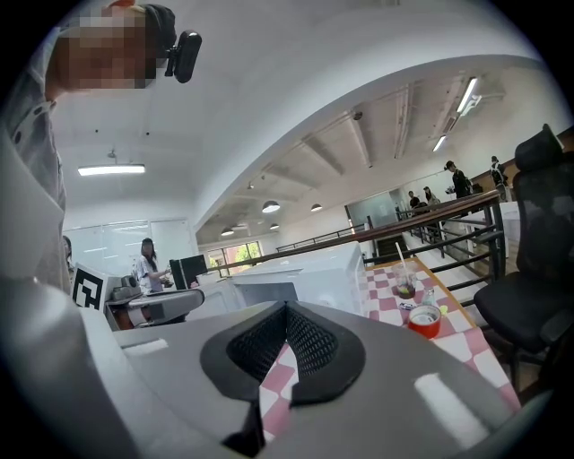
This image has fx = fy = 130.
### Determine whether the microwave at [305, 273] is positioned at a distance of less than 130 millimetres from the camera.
No.

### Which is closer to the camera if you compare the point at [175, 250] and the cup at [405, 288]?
The cup at [405, 288].

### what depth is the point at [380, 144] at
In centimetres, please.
About 343.9 centimetres.

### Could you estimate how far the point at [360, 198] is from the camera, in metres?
About 4.672 metres.

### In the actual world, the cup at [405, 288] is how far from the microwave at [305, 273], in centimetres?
About 42.3 centimetres.

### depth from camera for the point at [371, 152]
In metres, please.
About 3.854 metres.

